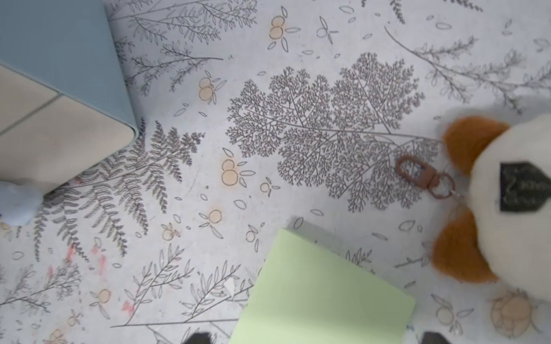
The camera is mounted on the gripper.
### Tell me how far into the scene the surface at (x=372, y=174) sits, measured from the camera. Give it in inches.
It's about 6.0 inches away.

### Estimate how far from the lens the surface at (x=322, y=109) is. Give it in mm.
Looks like 173 millimetres.

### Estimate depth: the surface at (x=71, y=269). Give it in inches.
The camera is 8.3 inches from the surface at (x=71, y=269).

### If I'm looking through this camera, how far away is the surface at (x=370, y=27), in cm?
Roughly 17.4 centimetres from the viewpoint.

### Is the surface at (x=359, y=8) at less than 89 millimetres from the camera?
No

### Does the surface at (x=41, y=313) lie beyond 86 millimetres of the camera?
Yes

